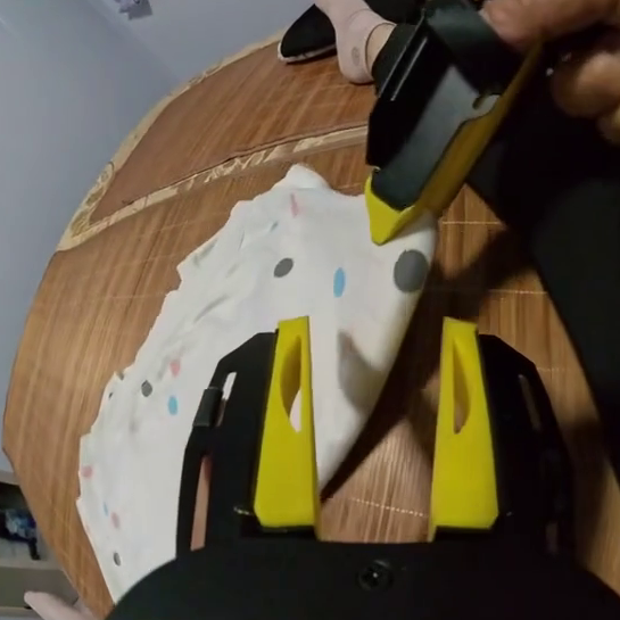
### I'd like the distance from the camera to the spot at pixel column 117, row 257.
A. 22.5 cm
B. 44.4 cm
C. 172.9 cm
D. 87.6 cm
D

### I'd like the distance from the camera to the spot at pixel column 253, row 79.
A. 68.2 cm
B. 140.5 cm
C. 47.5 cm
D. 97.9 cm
D

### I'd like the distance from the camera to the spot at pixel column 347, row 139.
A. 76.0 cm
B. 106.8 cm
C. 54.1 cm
C

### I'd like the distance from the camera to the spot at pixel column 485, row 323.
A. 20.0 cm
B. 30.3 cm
B

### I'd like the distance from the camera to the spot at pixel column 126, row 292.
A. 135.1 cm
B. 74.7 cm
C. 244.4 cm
B

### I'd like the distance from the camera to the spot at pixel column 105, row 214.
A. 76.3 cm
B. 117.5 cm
B

